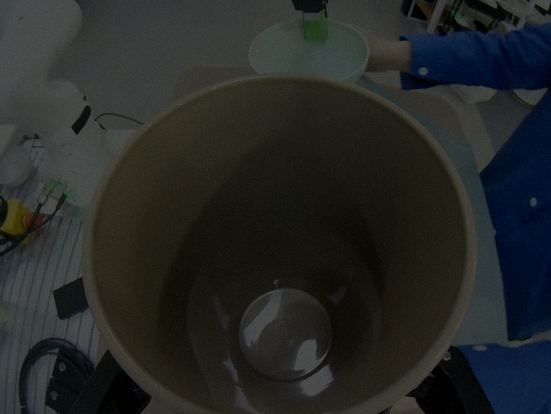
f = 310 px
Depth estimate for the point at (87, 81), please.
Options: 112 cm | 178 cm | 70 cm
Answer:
178 cm
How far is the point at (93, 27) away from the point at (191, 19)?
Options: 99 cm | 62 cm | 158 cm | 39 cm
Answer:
99 cm
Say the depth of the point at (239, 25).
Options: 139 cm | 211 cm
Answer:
211 cm
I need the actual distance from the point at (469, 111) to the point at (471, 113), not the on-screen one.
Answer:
2 cm
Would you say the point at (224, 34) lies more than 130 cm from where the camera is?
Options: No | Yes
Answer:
Yes
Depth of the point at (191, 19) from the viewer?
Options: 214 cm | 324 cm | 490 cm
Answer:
214 cm
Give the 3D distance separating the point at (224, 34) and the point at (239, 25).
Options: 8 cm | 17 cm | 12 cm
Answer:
17 cm
